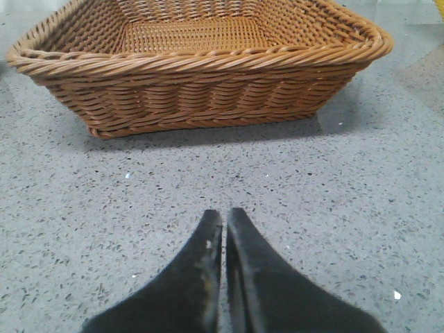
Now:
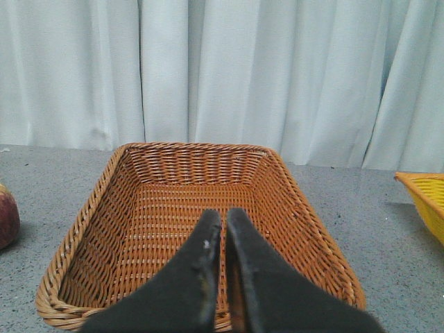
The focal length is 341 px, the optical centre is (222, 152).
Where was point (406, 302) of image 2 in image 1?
[434, 86]
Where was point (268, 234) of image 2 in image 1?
[276, 45]
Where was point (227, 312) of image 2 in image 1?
on the gripper
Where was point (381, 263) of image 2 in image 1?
[403, 64]
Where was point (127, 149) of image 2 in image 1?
out of view
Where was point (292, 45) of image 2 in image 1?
out of view
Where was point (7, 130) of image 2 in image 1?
out of view
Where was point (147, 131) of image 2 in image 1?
out of view
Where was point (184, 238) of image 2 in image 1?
[182, 55]
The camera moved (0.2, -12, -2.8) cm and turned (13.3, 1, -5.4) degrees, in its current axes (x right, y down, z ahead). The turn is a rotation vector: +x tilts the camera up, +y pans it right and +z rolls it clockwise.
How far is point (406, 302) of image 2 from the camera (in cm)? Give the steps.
Same point in image 1: (434, 86)
Lens distortion: small
Corrected for the turn = (434, 86) rotated by (-13.3, -1, 5.4) degrees = (425, 186)
Disparity in y = 186 - 302 = -116 px
Pixels from centre = 186 - 152 = 34 px
Depth = (focal length * move down - pixels from centre * move ahead) / disparity = (341 * (-12) - 34 * (-2.8)) / (-116) = (-4092 - (-95.2)) / (-116) = -3996.8 / (-116) = 34.5 cm
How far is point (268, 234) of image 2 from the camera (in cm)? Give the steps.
Same point in image 1: (276, 45)
Lens distortion: small
Corrected for the turn = (276, 45) rotated by (-13.3, -1, 5.4) degrees = (274, 132)
Disparity in y = 132 - 234 = -102 px
Pixels from centre = 132 - 152 = -20 px
Depth = (focal length * move down - pixels from centre * move ahead) / disparity = (341 * (-12) - (-20) * (-2.8)) / (-102) = (-4092 - 56) / (-102) = -4148 / (-102) = 40.7 cm
